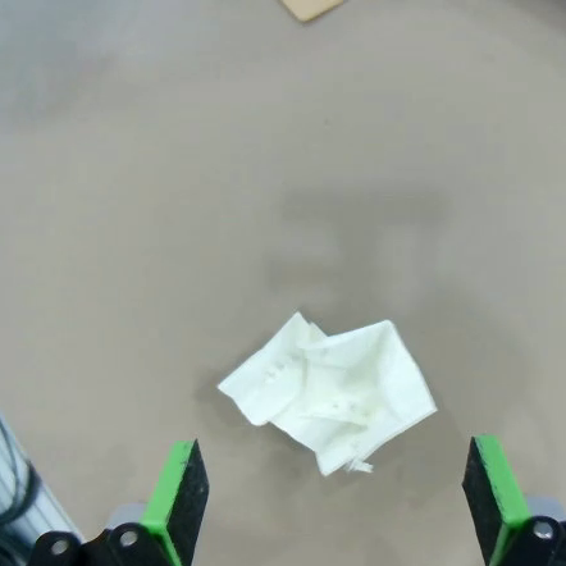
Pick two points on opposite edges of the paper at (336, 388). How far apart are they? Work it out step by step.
Physical span ≈ 6.8 cm
Edge pixels: (288, 433), (396, 333)
Apparent span = √((396 − 288)² + (433 − 333)²) = 147 px
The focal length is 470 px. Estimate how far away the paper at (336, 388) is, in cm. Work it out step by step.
Depth = focal length × physical span / apparent span = 470 × 6.8 / 147 = 21.7 cm
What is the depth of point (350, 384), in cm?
21.0
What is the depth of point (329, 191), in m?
0.225
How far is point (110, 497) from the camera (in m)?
0.245
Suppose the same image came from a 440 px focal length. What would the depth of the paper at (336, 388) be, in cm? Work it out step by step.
Depth = focal length × physical span / apparent span = 440 × 6.8 / 147 = 20.4 cm
